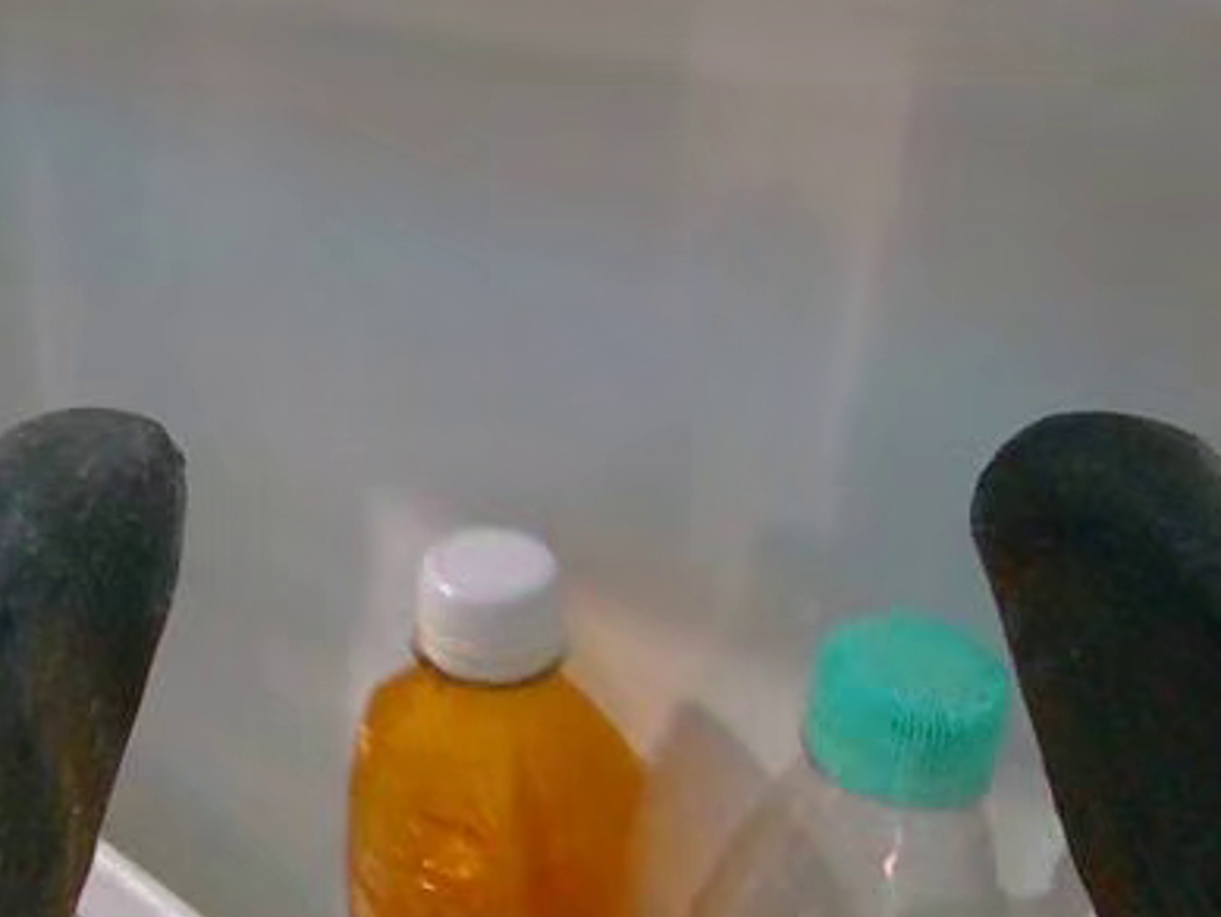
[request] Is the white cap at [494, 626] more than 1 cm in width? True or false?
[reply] true
